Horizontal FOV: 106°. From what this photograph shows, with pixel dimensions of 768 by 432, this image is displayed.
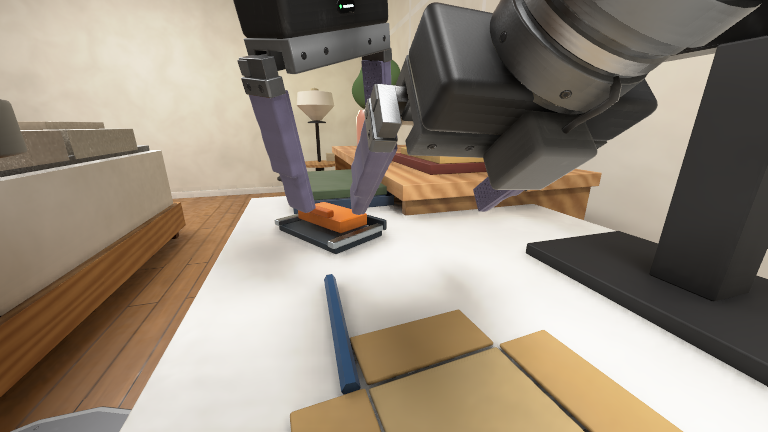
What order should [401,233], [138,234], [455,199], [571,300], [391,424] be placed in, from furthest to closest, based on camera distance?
[138,234]
[455,199]
[401,233]
[571,300]
[391,424]

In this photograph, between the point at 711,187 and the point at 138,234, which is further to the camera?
the point at 138,234

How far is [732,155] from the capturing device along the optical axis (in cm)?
22.9

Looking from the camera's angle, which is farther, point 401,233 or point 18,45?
point 18,45

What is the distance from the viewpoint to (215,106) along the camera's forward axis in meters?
3.541

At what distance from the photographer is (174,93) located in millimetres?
3391

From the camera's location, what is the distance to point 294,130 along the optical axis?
8.37 inches

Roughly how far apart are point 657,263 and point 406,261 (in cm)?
25.0

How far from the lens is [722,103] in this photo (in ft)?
0.762

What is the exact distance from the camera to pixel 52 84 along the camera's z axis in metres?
3.074

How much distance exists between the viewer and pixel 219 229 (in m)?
2.583

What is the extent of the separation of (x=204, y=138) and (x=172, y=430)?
4173 mm

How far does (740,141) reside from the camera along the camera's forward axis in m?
0.225

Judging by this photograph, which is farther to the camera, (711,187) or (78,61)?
(78,61)

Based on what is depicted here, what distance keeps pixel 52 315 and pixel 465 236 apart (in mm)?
1571

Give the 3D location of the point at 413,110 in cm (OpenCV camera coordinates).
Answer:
(1.4, -5.0, 13.8)

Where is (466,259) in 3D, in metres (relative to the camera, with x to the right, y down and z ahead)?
(0.102, 0.054, 0.362)

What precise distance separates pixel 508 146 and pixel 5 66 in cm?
499.6

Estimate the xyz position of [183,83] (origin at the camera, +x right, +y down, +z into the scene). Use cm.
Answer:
(-232.6, -153.7, 338.8)

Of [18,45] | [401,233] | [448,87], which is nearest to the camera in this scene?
[448,87]

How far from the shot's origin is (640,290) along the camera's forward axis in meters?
0.266

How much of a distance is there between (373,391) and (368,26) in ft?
0.854

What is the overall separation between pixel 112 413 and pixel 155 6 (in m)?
4.083
